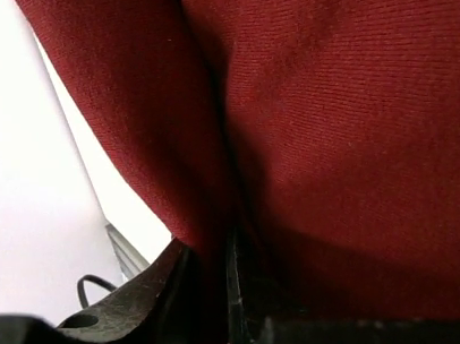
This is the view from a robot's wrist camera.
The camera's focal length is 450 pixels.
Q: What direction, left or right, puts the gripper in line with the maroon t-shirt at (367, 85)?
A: Right
